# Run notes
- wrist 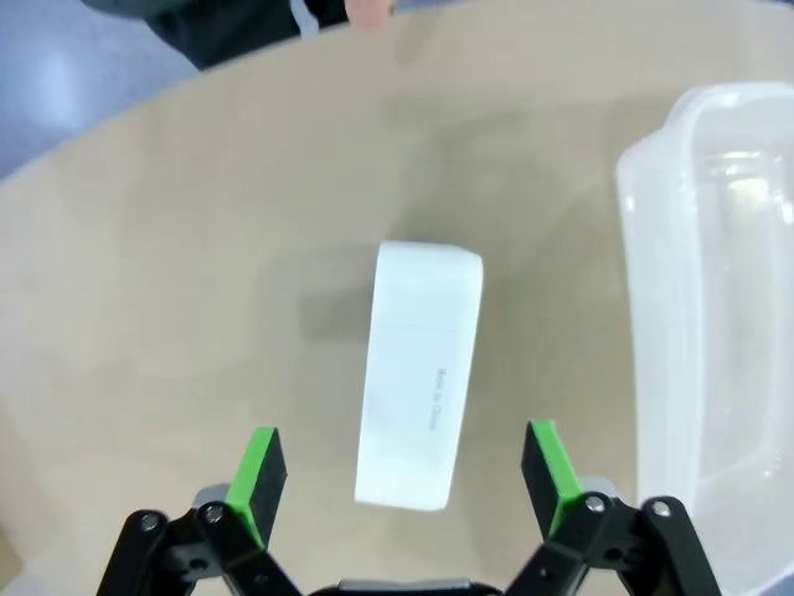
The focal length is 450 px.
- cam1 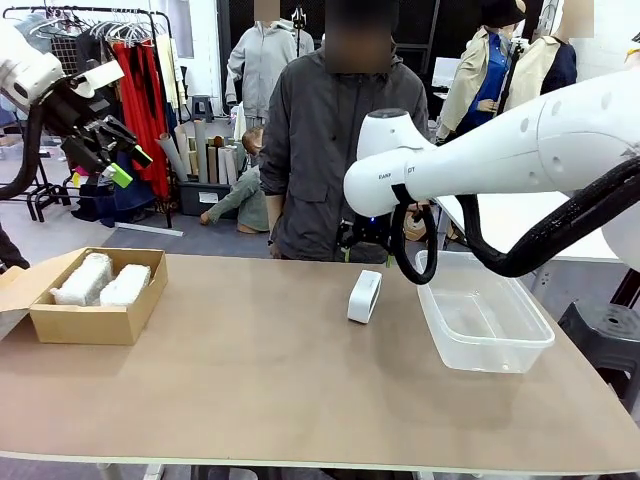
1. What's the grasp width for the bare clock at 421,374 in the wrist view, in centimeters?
4.6 cm
